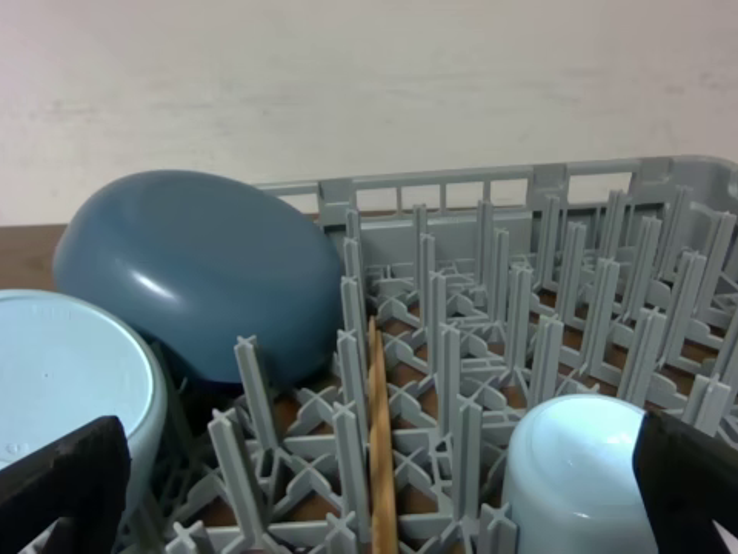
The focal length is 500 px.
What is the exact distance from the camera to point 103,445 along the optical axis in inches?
3.46

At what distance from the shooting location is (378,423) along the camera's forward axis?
28.9 centimetres

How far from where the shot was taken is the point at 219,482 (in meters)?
0.27

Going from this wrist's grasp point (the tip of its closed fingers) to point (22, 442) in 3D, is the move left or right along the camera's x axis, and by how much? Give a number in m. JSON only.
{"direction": "left", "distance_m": 0.124}

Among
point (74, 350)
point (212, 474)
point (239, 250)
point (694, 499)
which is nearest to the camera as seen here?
point (694, 499)

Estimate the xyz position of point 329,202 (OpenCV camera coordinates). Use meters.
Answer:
(-0.034, -0.066, 0.442)

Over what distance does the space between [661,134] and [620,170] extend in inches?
7.33

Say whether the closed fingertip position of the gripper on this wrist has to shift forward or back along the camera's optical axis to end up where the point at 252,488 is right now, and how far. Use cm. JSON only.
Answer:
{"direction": "forward", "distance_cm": 14.0}

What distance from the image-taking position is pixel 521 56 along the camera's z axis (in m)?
0.53

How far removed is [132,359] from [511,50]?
1.589 feet

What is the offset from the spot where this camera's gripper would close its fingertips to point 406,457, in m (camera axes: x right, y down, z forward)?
(0.018, 0.063, 0.173)

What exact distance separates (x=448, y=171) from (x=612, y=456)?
314mm

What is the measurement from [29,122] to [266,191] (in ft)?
1.20

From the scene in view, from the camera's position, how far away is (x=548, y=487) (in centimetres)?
15.6

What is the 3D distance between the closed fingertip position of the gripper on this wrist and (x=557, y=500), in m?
0.09

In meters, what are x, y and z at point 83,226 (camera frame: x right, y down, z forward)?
(-0.169, -0.030, 0.299)

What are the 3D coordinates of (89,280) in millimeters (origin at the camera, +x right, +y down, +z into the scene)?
(-156, 2, 281)

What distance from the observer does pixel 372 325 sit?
37.8 centimetres

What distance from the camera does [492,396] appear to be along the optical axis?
12.29 inches

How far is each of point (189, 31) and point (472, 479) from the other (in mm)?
527

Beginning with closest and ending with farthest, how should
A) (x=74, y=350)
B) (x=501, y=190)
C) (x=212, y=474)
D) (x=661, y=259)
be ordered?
(x=74, y=350)
(x=212, y=474)
(x=661, y=259)
(x=501, y=190)

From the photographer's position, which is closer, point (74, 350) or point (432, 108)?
point (74, 350)

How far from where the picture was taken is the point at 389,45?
1.741 feet

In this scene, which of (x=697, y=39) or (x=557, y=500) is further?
(x=697, y=39)

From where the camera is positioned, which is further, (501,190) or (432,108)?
(432,108)

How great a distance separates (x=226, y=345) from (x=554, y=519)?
19.2 cm

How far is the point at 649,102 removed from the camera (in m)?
0.54
